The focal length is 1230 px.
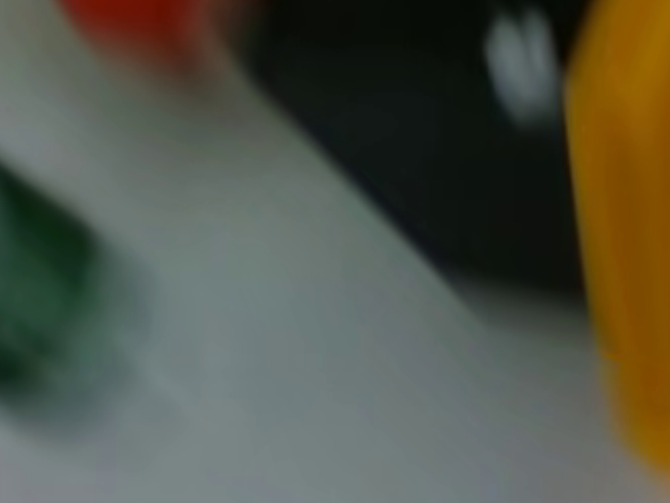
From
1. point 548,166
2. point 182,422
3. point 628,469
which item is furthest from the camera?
point 182,422

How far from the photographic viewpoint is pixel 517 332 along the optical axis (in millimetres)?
319

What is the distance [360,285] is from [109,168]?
117 millimetres

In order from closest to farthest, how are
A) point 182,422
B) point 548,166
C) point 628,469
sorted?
1. point 548,166
2. point 628,469
3. point 182,422

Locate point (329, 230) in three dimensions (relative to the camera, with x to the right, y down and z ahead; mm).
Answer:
(-2, -6, 364)

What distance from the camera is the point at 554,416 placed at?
305 mm

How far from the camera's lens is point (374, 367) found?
33.7 centimetres

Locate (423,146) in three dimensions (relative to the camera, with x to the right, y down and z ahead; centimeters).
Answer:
(1.8, -2.1, 24.2)

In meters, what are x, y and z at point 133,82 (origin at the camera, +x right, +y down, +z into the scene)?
(-0.071, -0.059, 0.434)

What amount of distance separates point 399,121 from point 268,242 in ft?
0.466

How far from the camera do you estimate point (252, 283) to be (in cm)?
37.1

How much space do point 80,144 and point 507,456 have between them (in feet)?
0.668

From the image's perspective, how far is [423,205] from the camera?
26.9 cm

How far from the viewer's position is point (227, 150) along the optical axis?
1.306 feet

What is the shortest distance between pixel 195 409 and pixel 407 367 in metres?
0.069

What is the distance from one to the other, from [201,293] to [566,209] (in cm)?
16.4

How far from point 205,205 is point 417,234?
123 mm

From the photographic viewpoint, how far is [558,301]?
0.293 m

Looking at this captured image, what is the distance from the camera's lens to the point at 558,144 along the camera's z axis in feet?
0.719

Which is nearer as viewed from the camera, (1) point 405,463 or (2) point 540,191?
(2) point 540,191

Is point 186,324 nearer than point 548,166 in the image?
No

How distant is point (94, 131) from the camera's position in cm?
43.4

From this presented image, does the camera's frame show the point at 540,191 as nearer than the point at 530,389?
Yes
